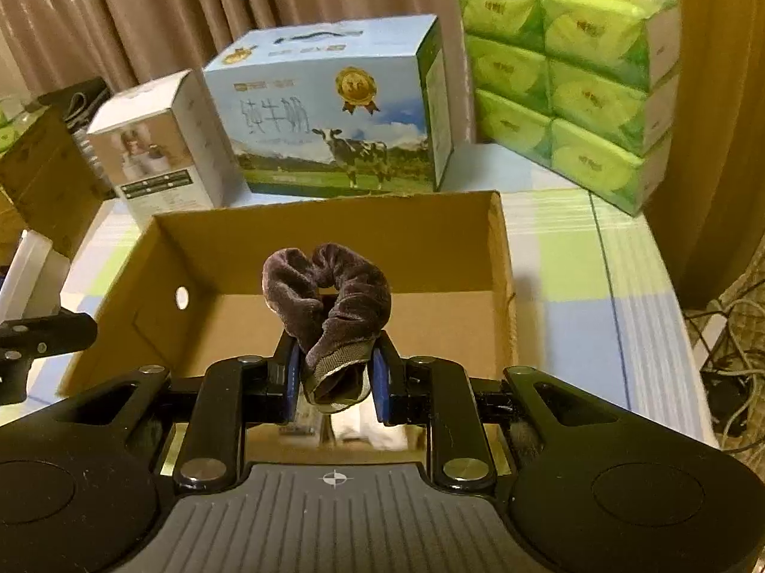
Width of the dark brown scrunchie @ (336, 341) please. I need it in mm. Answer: 31
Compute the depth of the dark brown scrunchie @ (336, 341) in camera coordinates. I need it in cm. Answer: 11.7
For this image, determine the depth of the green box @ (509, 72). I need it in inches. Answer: 19.5
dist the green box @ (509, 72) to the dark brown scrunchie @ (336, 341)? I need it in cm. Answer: 48.9
